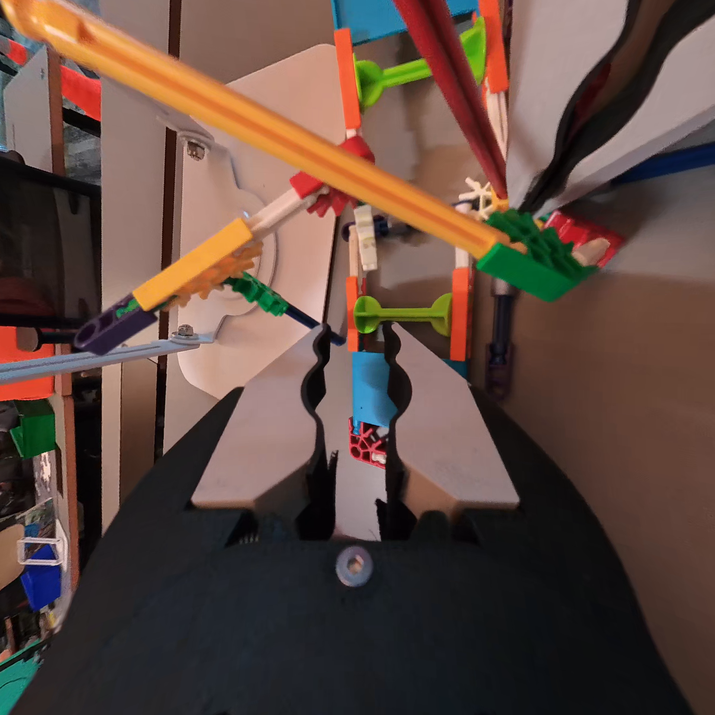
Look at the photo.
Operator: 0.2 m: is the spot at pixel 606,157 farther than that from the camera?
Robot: no
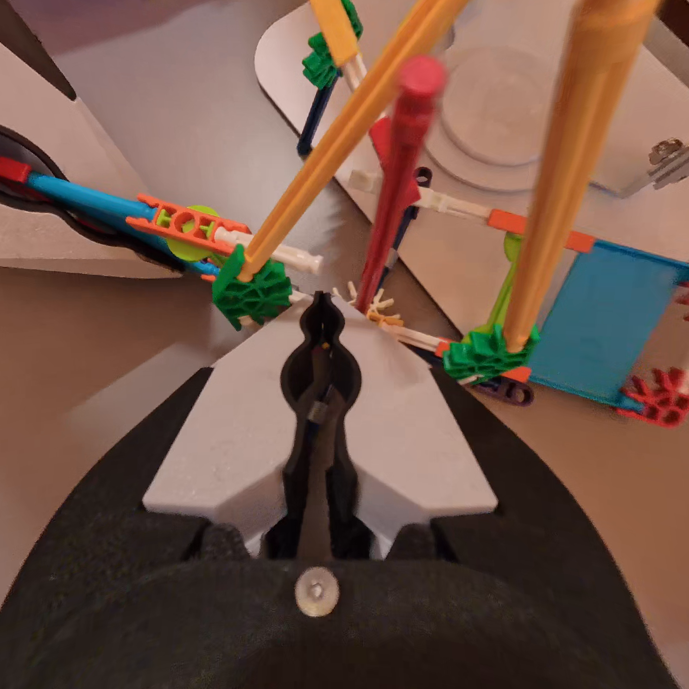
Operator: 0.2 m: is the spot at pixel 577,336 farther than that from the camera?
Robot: no
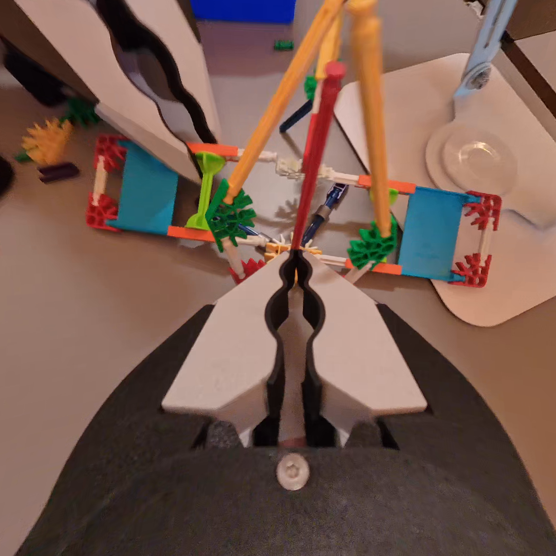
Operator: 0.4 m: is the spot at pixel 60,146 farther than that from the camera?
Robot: no
